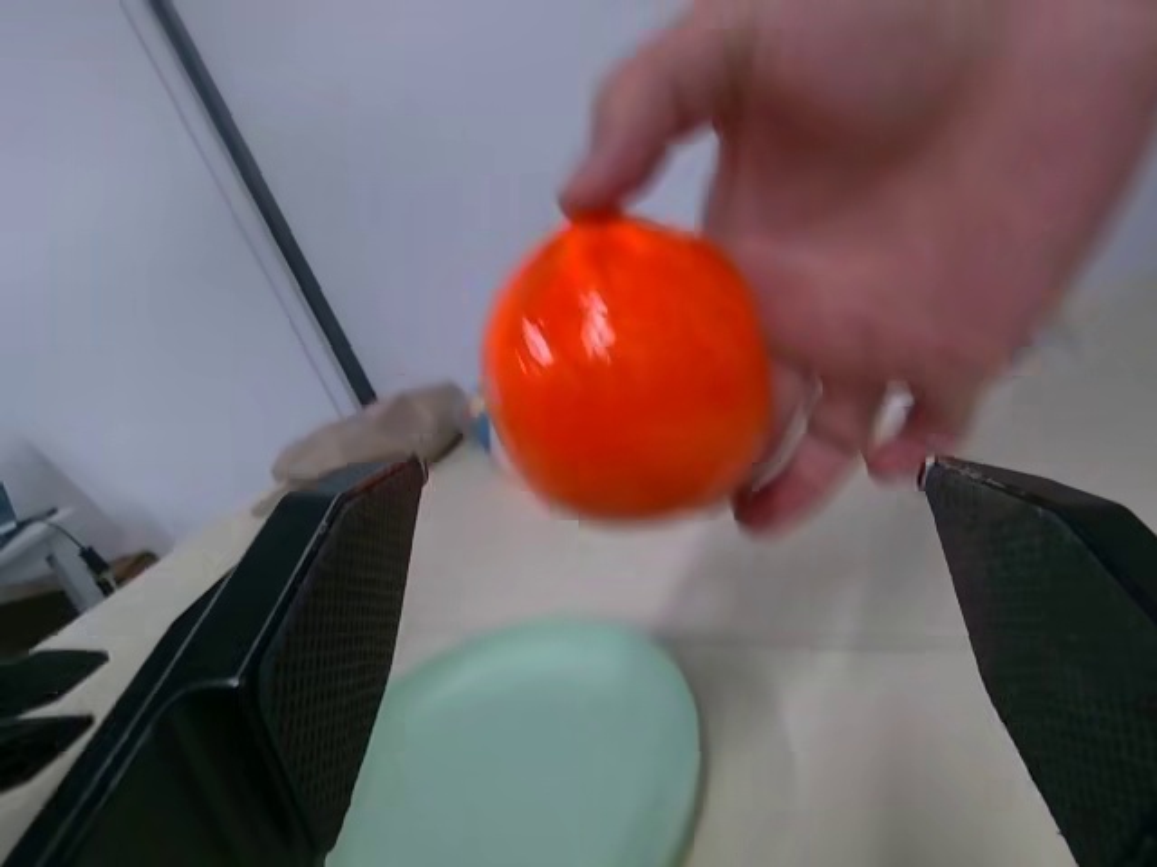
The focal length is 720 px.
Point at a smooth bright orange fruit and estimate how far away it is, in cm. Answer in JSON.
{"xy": [624, 367], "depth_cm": 12.3}
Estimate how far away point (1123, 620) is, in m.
0.063
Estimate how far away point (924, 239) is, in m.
0.137
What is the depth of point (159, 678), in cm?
5.7
